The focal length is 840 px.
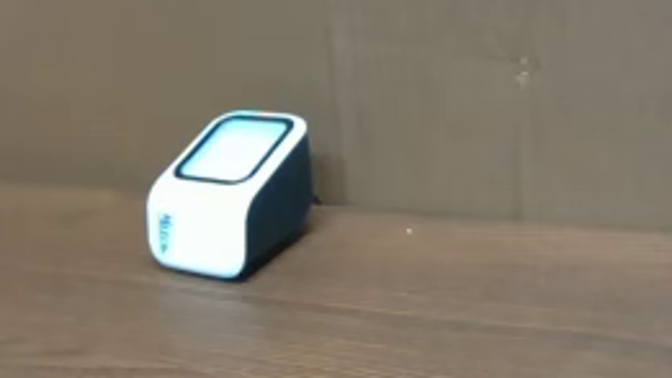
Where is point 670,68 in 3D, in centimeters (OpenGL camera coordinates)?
(22.4, 8.0, -57.0)

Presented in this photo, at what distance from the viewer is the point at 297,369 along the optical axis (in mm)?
479

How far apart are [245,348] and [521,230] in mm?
241

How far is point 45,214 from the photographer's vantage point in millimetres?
766

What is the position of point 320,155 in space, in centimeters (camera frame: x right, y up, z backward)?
(-1.3, 2.7, -70.4)

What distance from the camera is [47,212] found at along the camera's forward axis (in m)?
0.773

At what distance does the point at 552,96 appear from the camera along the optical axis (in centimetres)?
60.9

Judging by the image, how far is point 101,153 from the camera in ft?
2.688

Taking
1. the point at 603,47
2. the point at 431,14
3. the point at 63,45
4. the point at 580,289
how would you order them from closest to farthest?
the point at 580,289
the point at 603,47
the point at 431,14
the point at 63,45

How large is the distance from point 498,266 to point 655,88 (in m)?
0.161

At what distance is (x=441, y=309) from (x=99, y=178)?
43.8 centimetres

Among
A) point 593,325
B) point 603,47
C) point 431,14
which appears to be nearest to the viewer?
point 593,325

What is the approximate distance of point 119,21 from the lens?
29.66 inches

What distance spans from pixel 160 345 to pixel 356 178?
0.244 m

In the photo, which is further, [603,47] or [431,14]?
[431,14]

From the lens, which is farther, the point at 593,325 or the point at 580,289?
the point at 580,289

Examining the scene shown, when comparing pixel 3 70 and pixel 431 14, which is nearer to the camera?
pixel 431 14

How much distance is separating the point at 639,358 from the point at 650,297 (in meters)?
0.071

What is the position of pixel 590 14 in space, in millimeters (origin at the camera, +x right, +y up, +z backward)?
(173, 118, -580)

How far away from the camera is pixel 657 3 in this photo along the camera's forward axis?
56.0 centimetres

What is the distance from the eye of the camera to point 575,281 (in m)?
0.546

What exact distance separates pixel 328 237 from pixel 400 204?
7.4cm

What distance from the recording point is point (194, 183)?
0.604m
